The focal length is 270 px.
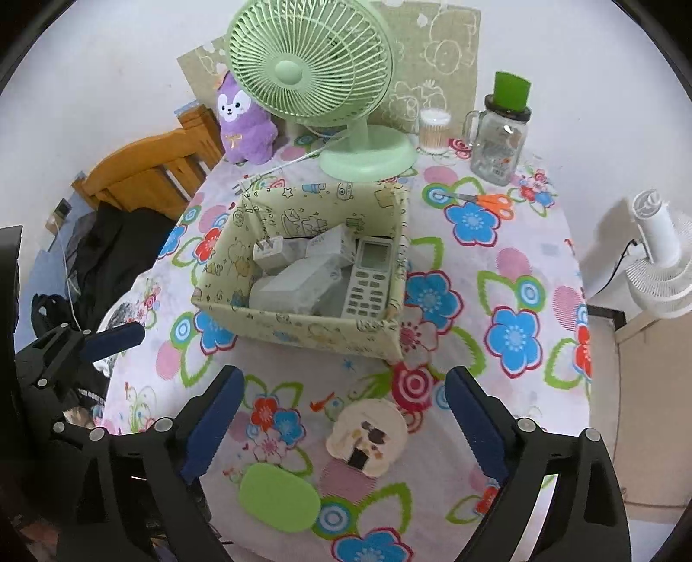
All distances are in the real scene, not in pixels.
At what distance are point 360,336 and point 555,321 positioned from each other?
0.25 meters

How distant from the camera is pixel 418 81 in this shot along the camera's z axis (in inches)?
13.66

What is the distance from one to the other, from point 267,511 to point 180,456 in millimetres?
241

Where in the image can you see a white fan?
(658, 268)

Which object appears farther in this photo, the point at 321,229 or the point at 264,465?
the point at 321,229

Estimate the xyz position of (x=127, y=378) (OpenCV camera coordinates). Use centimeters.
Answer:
(-35.5, 13.6, 31.4)

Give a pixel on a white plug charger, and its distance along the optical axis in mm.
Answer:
(270,255), 295 mm

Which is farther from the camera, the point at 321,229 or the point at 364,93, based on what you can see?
the point at 321,229

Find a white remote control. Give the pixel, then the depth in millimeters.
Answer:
[370, 277], 288 millimeters

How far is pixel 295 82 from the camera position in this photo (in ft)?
0.73

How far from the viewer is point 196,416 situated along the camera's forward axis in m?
0.07

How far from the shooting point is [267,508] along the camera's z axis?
0.21 meters

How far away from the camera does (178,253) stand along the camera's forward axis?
1.335 feet

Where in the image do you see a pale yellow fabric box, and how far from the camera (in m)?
[303, 324], 0.202 m

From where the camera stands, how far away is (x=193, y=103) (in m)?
0.44

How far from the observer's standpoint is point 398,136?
411 millimetres

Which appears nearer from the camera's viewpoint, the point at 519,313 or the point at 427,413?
the point at 427,413

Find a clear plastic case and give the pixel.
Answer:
[299,285]

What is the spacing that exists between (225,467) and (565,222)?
595mm

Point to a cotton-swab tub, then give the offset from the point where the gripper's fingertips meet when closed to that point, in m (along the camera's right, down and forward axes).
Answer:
[435,130], offset (0.151, -0.314, 0.235)

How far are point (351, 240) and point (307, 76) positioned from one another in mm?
200

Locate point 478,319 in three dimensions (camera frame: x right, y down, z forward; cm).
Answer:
(15.2, 2.7, 27.4)

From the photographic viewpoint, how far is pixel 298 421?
25.9 cm
